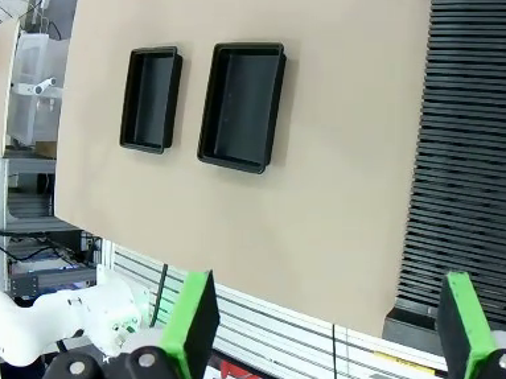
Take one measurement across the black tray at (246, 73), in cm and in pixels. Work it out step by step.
True size ≈ 19.0 cm
Edge pixels: (232, 168), (251, 44)
Size in pixels = √((251 - 232)² + (168 - 44)²) = 125 px
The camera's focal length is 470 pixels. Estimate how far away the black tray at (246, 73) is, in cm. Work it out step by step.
Depth = focal length · true size / size in pixels = 470 · 19.0 / 125 = 71.4 cm
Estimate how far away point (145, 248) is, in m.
0.854
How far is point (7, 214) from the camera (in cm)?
175.8
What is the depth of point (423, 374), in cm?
68.3
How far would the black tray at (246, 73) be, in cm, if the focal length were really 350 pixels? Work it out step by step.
Depth = focal length · true size / size in pixels = 350 · 19.0 / 125 = 53.2 cm
